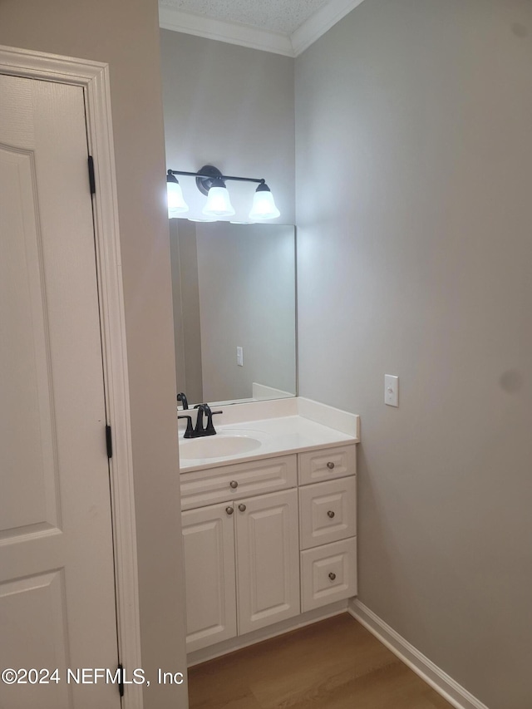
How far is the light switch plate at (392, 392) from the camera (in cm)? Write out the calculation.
Edge pixels: (391, 375), (391, 406)
Real size: about 13.3 cm
Size in pixels = 406 - 375 = 31 px
Focal length: about 490 px
Distance = focal length * real size / size in pixels = 490 * 13.3 / 31 = 210.2 cm
